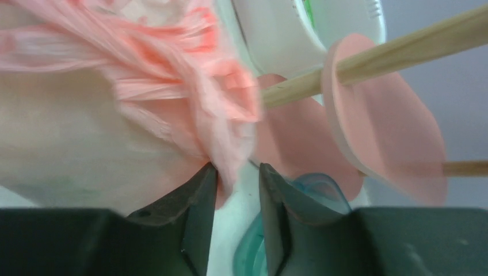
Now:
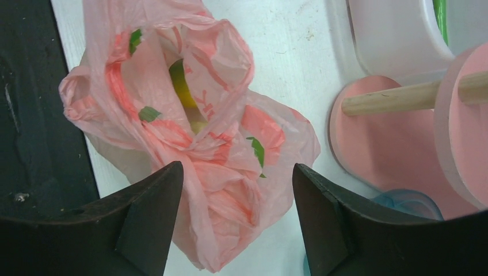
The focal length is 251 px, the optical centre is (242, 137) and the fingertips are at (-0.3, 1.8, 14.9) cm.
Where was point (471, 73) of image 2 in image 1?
[342, 59]
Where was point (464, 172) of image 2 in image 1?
[352, 143]
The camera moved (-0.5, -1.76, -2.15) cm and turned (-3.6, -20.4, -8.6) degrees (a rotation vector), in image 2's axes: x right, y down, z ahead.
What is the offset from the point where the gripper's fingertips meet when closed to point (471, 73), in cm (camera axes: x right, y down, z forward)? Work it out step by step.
In image 1: (342, 59)
Lens distortion: small
Corrected for the turn = (342, 59) rotated by (3.6, 20.4, 8.6) degrees = (490, 46)
Shift in y = 46 - 73 = -27 px
Pixels from centre = 46 - 137 = -91 px
Depth = (focal length * move down - pixels from centre * move ahead) / shift = (251 * (-1.76) - (-91) * (-2.15)) / (-27) = (-441.76 - 195.65) / (-27) = -637.41 / (-27) = 23.6 cm
Right of the camera: about 21.9 cm
Down from the camera: about -6.1 cm
Offset = (right, down, depth) - fingertips = (21.9, -6.1, 23.6) - (-0.3, 1.8, 14.9) = (22.2, -7.9, 8.7) cm
If I closed now, would that point be between the fingertips? no
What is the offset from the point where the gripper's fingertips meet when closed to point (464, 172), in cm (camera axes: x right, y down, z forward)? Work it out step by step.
In image 1: (352, 143)
Lens distortion: small, but there's too little parallax to triangulate reliably
Depth: about 23.8 cm
Right of the camera: about 21.4 cm
Down from the camera: about 3.3 cm
Offset = (right, down, depth) - fingertips = (21.4, 3.3, 23.8) - (-0.3, 1.8, 14.9) = (21.7, 1.5, 8.9) cm
If I closed now, would that point be between the fingertips? no
